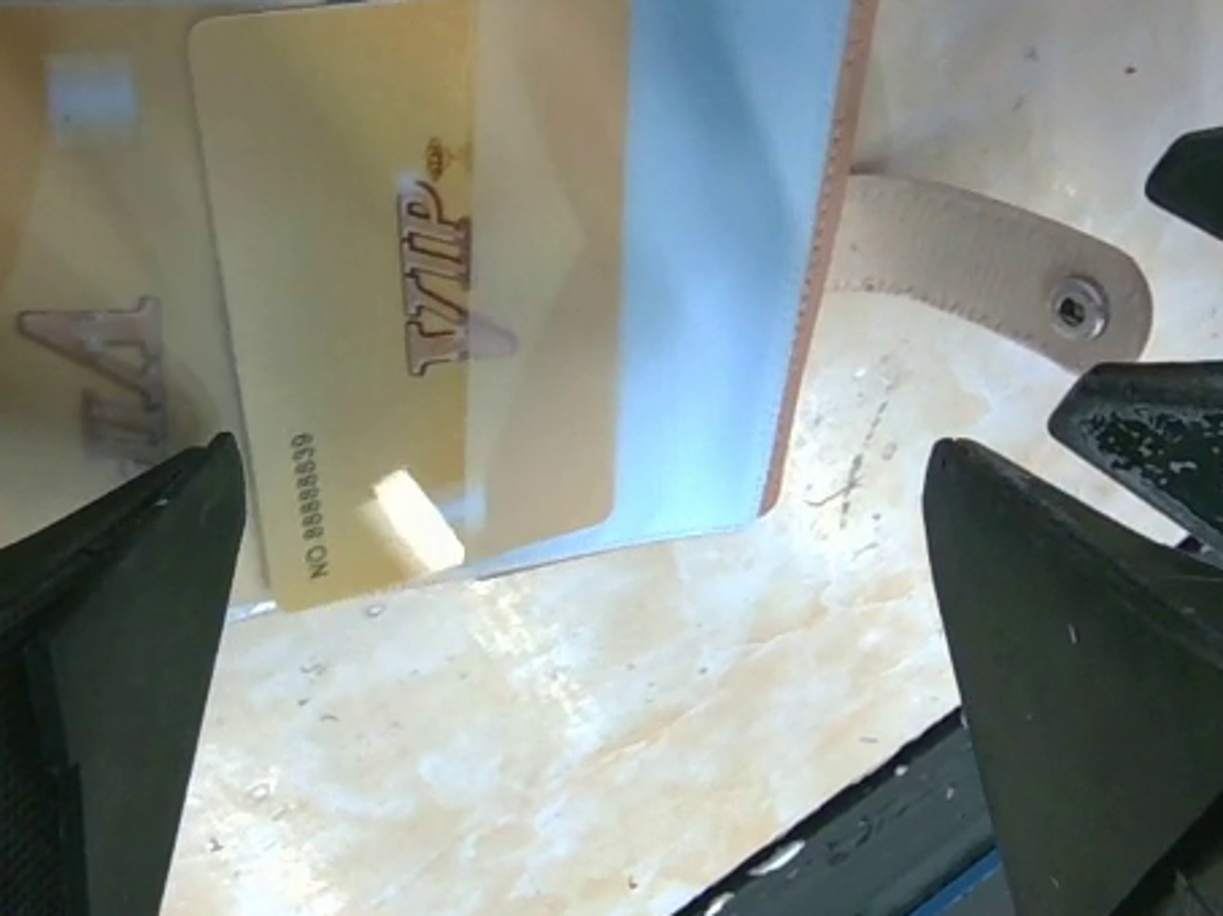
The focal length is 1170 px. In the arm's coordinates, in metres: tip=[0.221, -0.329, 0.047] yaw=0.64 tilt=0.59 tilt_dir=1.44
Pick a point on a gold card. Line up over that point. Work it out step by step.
Gold card: pixel (414, 117)
Spot straight below the gripper: (516, 393)
Offset right in the image ≈ -0.013 m
Offset up in the image ≈ 0.043 m
Image right, in the arm's axes = (cos(yaw), sin(yaw)) = (cos(0.64), sin(0.64)) = (0.802, 0.597)
Image up, in the arm's axes = (-sin(yaw), cos(yaw)) = (-0.597, 0.802)
Move = offset right * image right + offset up * image up = -0.013 * (0.802, 0.597) + 0.043 * (-0.597, 0.802) = (-0.036, 0.027) m
Target = tip + move = (0.221, -0.329) + (-0.036, 0.027) = (0.185, -0.302) m
Length of the move = sqrt((-0.036)^2 + 0.027^2) = 0.045 m
Lined up before the move (within 0.02 m)? 0.045 >= 0.02, so no
